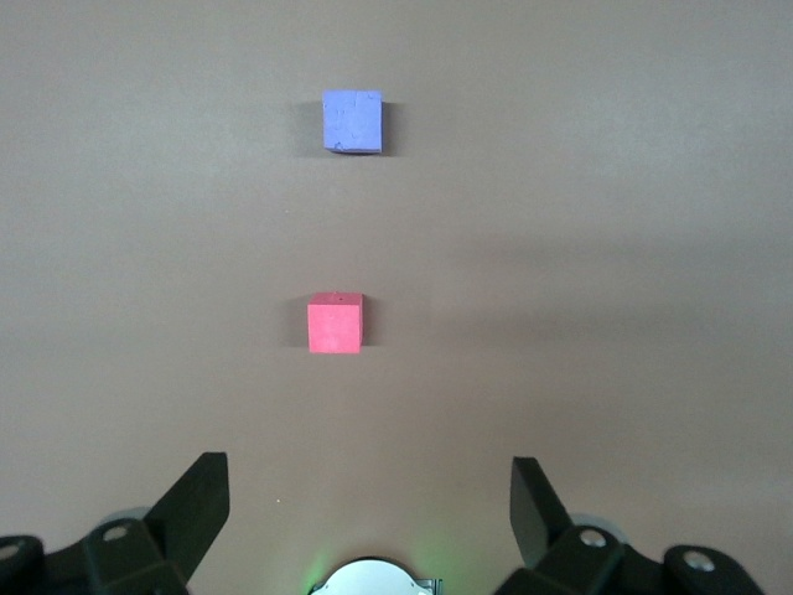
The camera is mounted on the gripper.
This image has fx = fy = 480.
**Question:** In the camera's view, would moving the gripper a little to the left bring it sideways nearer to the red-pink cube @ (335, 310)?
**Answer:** Yes

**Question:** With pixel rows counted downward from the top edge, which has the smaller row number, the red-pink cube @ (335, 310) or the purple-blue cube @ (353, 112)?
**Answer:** The purple-blue cube

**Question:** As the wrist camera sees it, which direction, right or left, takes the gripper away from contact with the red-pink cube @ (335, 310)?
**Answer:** Right

